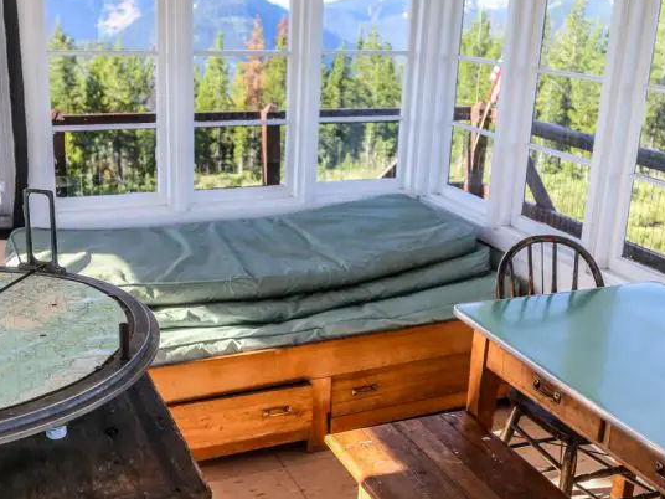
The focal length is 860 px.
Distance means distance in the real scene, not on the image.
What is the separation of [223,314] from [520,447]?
1212 mm

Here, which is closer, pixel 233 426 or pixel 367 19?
pixel 233 426

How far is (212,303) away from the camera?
135 inches

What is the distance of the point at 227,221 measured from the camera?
4239mm

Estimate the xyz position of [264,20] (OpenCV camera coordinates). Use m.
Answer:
(-0.33, -1.12, 4.27)

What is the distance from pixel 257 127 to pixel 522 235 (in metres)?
1.43

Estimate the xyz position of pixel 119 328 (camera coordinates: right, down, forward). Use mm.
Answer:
(-458, 170, 1845)

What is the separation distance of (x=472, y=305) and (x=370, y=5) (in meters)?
2.29

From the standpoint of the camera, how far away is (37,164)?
3.90m

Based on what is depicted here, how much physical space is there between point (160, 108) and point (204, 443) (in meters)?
1.73

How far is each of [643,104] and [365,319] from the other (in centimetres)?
136

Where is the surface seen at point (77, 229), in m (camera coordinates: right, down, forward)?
(-1.19, -0.09, 4.00)

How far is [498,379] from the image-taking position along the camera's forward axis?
2729 mm

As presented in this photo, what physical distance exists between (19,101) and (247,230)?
1163mm

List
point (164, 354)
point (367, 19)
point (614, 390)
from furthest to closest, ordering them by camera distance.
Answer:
point (367, 19), point (164, 354), point (614, 390)

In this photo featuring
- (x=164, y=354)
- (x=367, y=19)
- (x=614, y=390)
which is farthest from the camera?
(x=367, y=19)

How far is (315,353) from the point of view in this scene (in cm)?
331

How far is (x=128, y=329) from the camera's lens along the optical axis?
177 centimetres

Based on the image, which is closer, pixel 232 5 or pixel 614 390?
pixel 614 390

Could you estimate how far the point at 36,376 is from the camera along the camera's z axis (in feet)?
5.50

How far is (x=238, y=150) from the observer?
173 inches

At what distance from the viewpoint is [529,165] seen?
406 cm

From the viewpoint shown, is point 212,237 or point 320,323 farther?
point 212,237
